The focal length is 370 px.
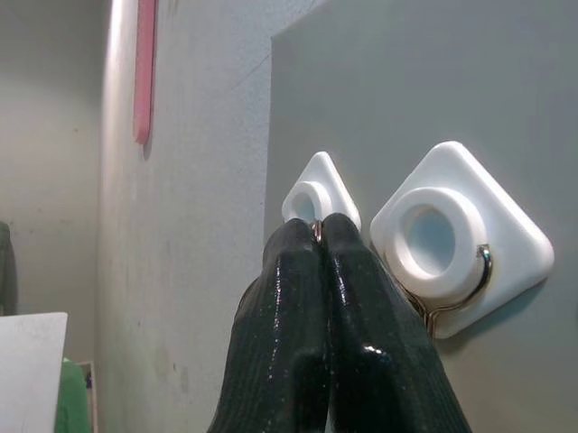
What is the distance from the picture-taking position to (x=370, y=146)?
121 mm

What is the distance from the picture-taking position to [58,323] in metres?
0.86

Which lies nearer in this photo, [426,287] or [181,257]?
[426,287]

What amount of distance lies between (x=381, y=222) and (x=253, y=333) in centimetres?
6.3

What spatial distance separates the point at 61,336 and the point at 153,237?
53.3cm

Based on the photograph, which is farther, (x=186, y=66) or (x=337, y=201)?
(x=186, y=66)

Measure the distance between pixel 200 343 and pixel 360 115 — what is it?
0.24 meters

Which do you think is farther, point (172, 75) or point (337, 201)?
point (172, 75)

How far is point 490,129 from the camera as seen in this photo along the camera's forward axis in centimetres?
8.6

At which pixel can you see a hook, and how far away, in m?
(452, 237), 0.088 m

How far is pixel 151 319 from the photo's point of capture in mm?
488

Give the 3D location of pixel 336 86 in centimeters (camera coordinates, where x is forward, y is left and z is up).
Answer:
(13.7, -1.9, 4.8)

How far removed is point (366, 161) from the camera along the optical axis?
123 millimetres

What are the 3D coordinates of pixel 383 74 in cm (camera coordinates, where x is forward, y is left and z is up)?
(11.6, -3.1, 4.4)

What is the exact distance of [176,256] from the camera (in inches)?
14.61

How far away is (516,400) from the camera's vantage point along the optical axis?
0.08 m

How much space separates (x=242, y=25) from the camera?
221 millimetres
